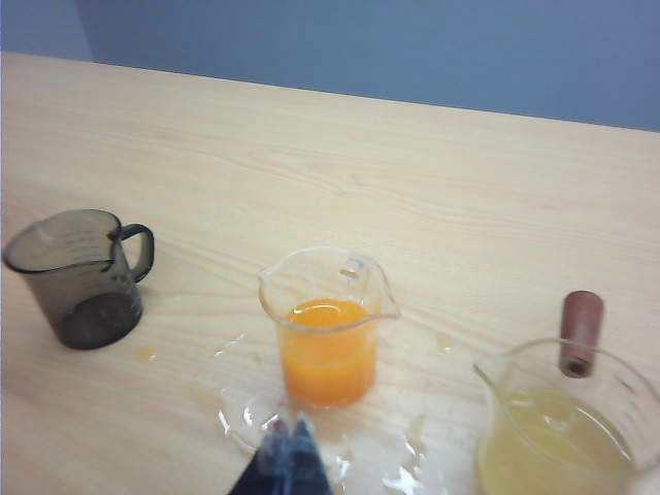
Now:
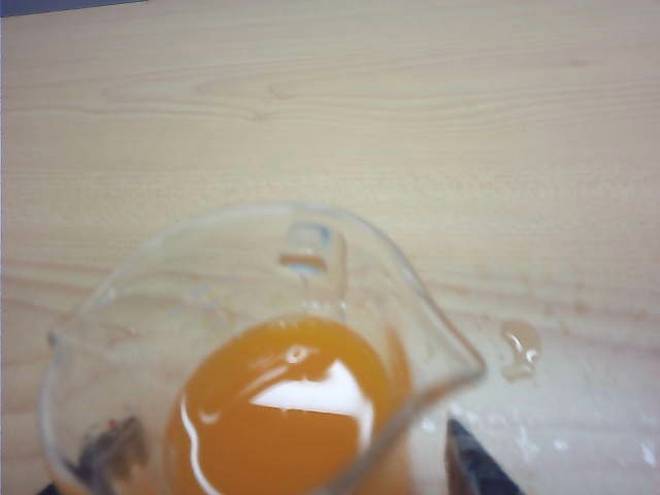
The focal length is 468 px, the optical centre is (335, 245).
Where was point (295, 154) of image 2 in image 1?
[358, 222]
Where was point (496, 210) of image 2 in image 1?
[458, 280]
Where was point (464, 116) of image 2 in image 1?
[463, 223]
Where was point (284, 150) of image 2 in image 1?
[352, 218]
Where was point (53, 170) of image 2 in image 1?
[216, 198]
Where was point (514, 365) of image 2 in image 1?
[435, 350]
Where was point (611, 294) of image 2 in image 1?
[496, 332]
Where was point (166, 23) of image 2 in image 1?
[293, 109]
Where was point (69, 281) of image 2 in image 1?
[225, 262]
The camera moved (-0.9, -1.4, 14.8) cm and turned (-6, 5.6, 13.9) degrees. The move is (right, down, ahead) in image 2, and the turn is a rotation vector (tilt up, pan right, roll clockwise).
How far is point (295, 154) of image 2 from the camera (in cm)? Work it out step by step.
In image 1: (358, 222)
Lens distortion: small
Without the rotation = (358, 222) rotated by (6, -5.6, -13.9) degrees = (300, 173)
Shift in y = 173 - 154 = 19 px
Pixels from centre = 173 - 245 = -72 px
Depth = (focal length * move down - pixels from centre * move ahead) / shift = (468 * (-1.4) - (-72) * 14.8) / 19 = (-655.2 - (-1065.6)) / 19 = 410.4 / 19 = 21.6 cm
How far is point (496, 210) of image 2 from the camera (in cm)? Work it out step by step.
In image 1: (458, 280)
Lens distortion: small
Without the rotation = (458, 280) rotated by (6, -5.6, -13.9) degrees = (409, 207)
Shift in x = 409 - 496 = -87 px
Pixels from centre = 409 - 335 = 74 px
Depth = (focal length * move right - pixels from centre * move ahead) / shift = (468 * (-0.9) - 74 * 14.8) / (-87) = (-421.2 - 1095.2) / (-87) = -1516.4 / (-87) = 17.4 cm
